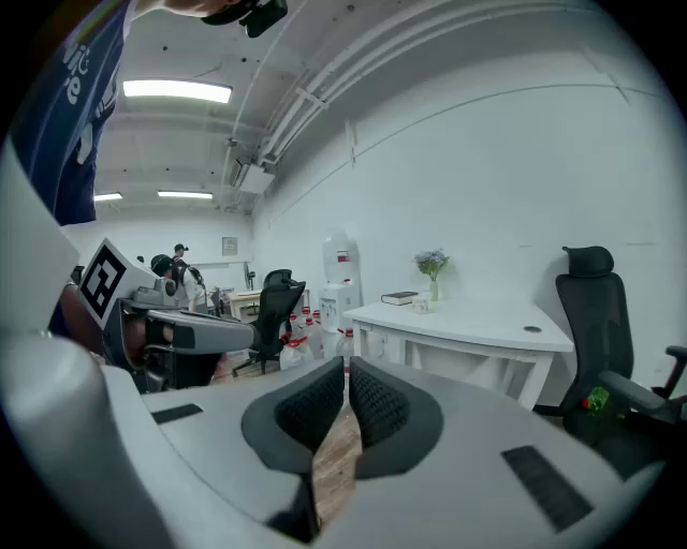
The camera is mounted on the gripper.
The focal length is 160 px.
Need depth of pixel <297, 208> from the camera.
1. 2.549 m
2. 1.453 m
1
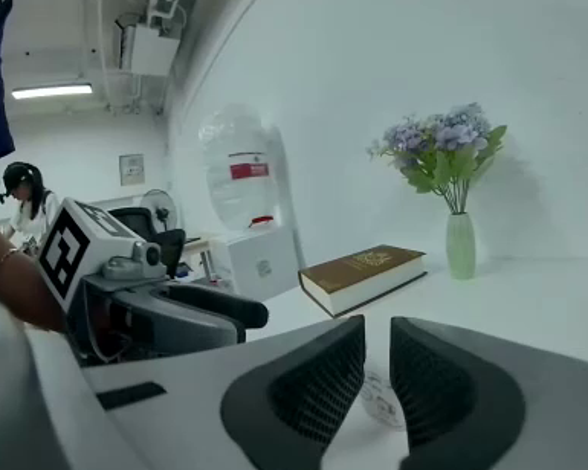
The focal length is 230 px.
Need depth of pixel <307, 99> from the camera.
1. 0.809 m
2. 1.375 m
1
